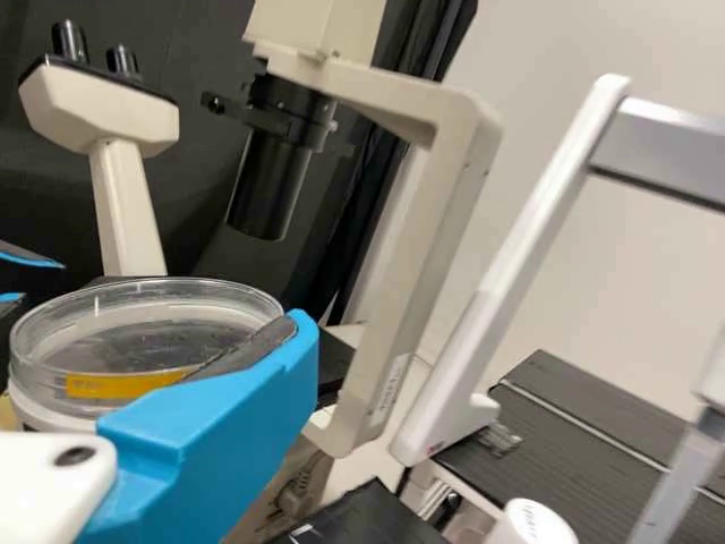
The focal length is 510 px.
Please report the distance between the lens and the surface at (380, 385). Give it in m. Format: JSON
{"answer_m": 0.326}
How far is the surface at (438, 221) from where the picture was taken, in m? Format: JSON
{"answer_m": 0.299}
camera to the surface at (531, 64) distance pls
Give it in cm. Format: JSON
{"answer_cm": 101.1}
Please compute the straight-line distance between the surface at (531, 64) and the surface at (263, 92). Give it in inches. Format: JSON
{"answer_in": 32.3}
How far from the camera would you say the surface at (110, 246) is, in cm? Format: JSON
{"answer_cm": 35.4}
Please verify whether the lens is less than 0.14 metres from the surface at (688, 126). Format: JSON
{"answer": false}
